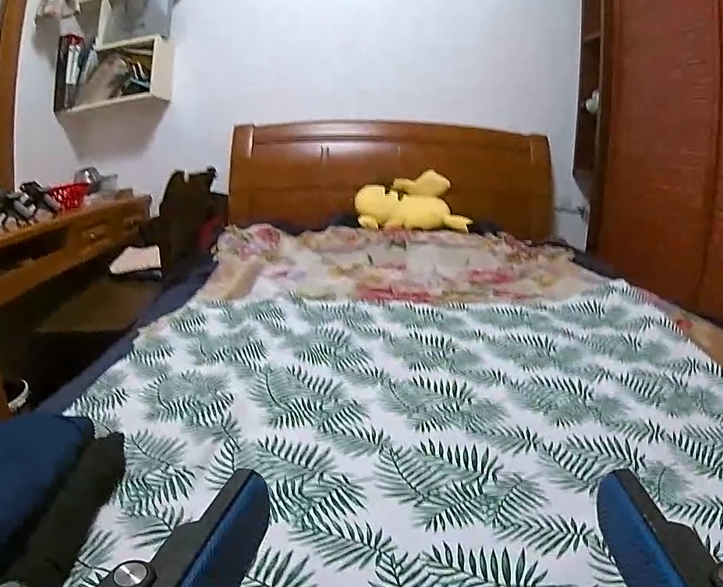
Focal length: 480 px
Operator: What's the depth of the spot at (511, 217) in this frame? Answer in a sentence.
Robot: The camera is 2.07 metres from the spot at (511, 217).
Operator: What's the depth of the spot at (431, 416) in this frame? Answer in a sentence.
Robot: The camera is 0.65 metres from the spot at (431, 416).
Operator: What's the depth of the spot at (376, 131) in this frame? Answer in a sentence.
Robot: The camera is 2.03 metres from the spot at (376, 131).
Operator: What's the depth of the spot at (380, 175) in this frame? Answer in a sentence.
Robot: The camera is 2.02 metres from the spot at (380, 175).
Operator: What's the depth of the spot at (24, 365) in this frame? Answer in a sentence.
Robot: The camera is 1.24 metres from the spot at (24, 365).
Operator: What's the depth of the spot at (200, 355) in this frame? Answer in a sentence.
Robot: The camera is 0.86 metres from the spot at (200, 355).
